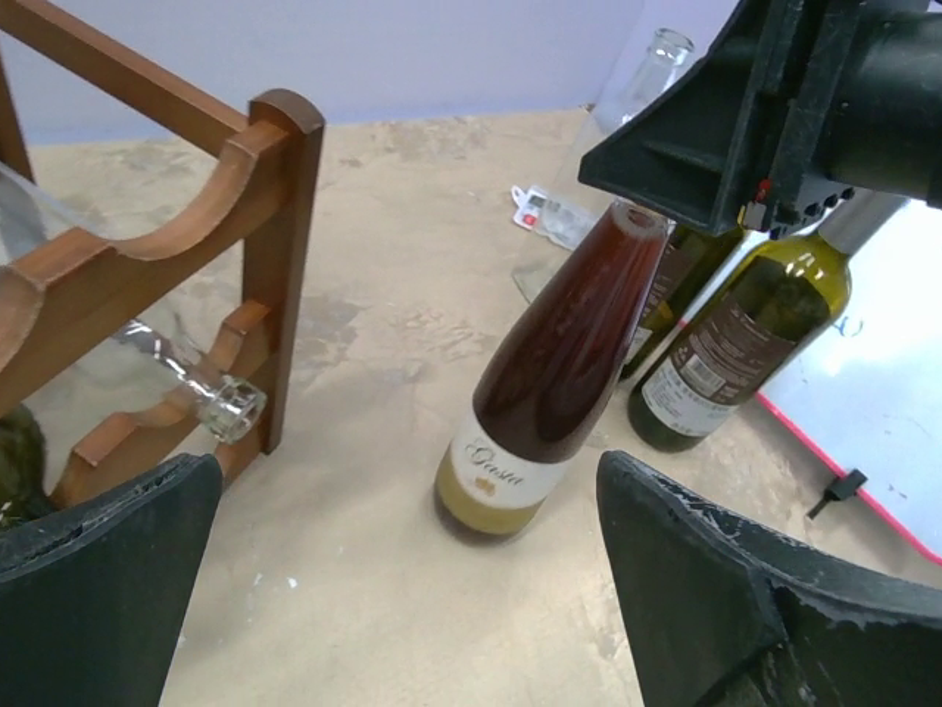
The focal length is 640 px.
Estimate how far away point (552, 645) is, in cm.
42.3
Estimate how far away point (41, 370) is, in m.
0.20
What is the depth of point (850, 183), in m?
0.23
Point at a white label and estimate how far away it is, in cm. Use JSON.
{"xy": [508, 482], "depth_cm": 39.0}
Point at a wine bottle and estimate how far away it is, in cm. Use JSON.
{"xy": [546, 382], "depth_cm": 34.1}
